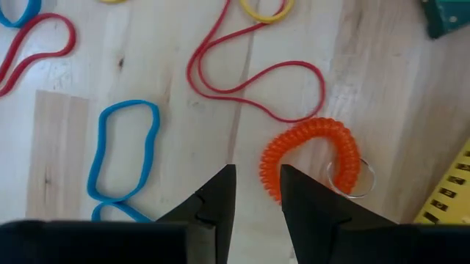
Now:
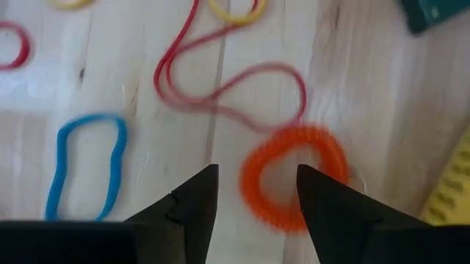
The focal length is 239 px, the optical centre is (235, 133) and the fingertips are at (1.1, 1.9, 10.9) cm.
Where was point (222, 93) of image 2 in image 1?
[248, 86]
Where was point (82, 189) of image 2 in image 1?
[119, 167]
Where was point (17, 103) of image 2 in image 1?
[63, 87]
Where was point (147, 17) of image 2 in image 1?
[182, 13]
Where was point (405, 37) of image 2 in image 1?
[423, 40]
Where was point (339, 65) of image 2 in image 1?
[358, 64]
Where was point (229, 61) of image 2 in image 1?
[256, 57]
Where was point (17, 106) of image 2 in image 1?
[64, 90]
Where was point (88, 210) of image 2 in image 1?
[124, 185]
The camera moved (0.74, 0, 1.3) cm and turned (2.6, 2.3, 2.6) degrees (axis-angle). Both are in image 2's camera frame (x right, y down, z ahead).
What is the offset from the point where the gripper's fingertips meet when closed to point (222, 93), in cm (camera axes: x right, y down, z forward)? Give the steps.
Match in image 1: (248, 86)
Lens distortion: small
Corrected for the turn = (248, 86) rotated by (-2.6, -2.3, -2.6) degrees = (236, 97)
Parallax in x = 236 - 222 = 14 px
Pixels from centre = 236 - 235 = 1 px
Depth = (focal length * move right - pixels from centre * move ahead) / parallax = (239 * 0.74 - 1 * 1.3) / 14 = (176.86 - 1.3) / 14 = 175.56 / 14 = 12.5 cm
Right of the camera = (x - centre x) * depth / focal length = (222 - 235) * 12.5 / 239 = -0.7 cm
Down from the camera = (y - centre y) * depth / focal length = (93 - 133) * 12.5 / 239 = -2.1 cm
Offset = (right, down, depth) - fingertips = (-0.7, -2.1, 12.5) - (1.1, 1.9, 10.9) = (-1.8, -4.0, 1.6) cm
Between the fingers? no
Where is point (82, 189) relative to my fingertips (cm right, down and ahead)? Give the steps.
Match in image 1: (119, 167)
Lens distortion: small
Corrected for the turn = (119, 167) rotated by (-2.6, -2.3, -2.6) degrees = (108, 185)
Parallax in x = 108 - 82 = 26 px
Pixels from centre = 108 - 235 = -127 px
Depth = (focal length * move right - pixels from centre * move ahead) / parallax = (239 * 0.74 - (-127) * 1.3) / 26 = (176.86 - (-165.1)) / 26 = 341.96 / 26 = 13.2 cm
Right of the camera = (x - centre x) * depth / focal length = (82 - 235) * 13.2 / 239 = -8.5 cm
Down from the camera = (y - centre y) * depth / focal length = (189 - 133) * 13.2 / 239 = 3.1 cm
Offset = (right, down, depth) - fingertips = (-8.5, 3.1, 13.2) - (1.1, 1.9, 10.9) = (-9.6, 1.2, 2.3) cm
Between the fingers? no
